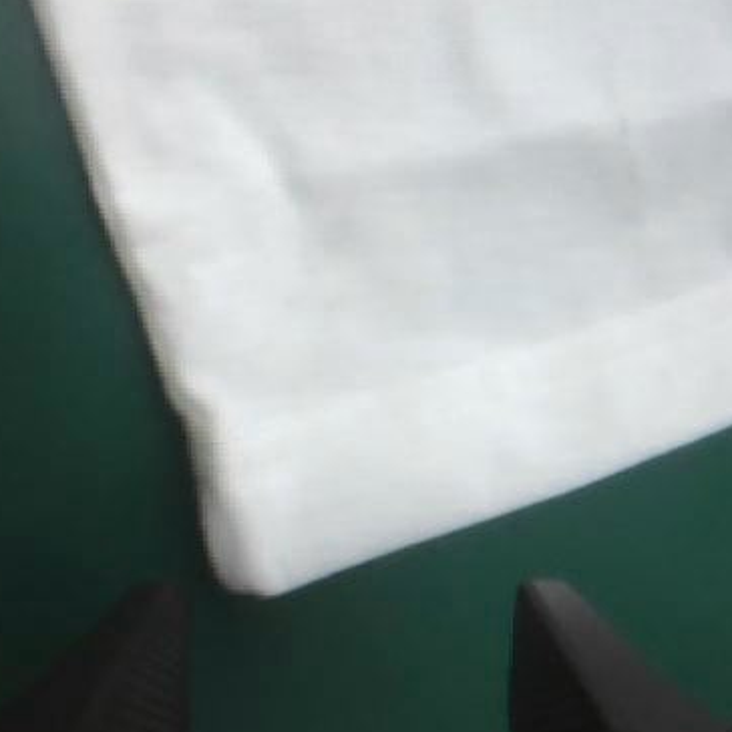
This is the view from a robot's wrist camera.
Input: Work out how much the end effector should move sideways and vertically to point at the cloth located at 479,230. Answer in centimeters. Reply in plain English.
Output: 1.9 cm right and 4.1 cm up in the gripper's own frame.
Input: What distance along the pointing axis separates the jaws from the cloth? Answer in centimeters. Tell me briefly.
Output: 4.8 cm along the approach axis.
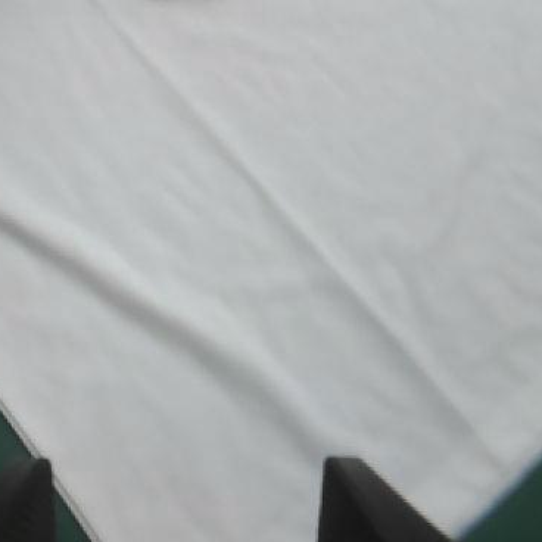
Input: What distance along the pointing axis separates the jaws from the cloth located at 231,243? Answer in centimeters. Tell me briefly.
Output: 22.1 cm along the approach axis.
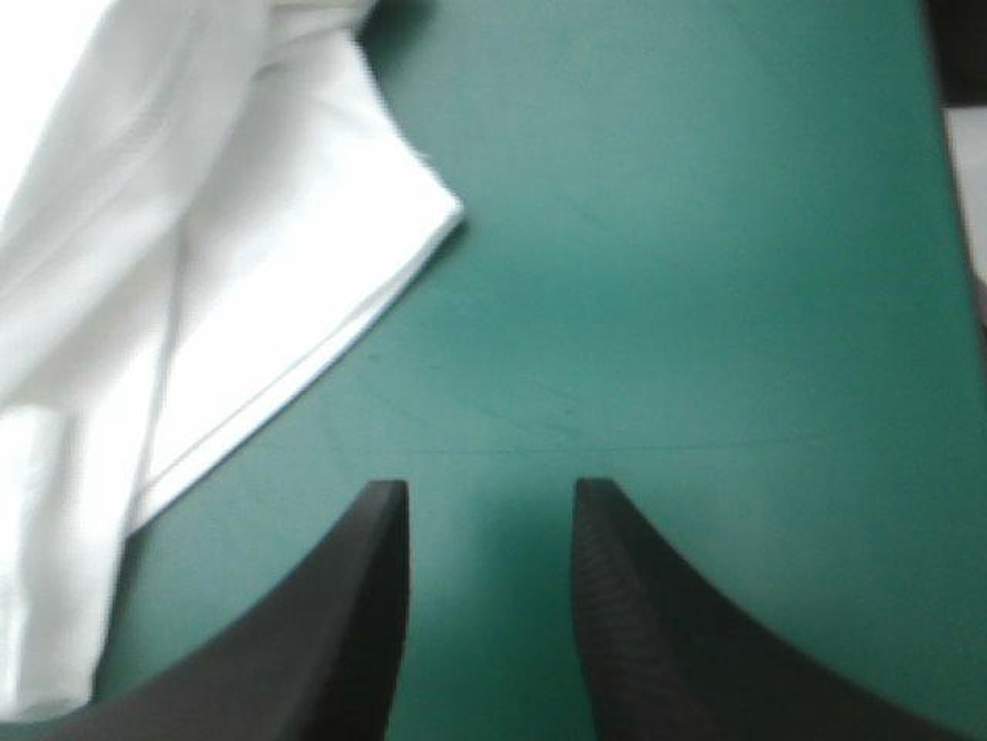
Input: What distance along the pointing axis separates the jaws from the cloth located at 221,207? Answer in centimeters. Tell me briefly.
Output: 9.8 cm along the approach axis.
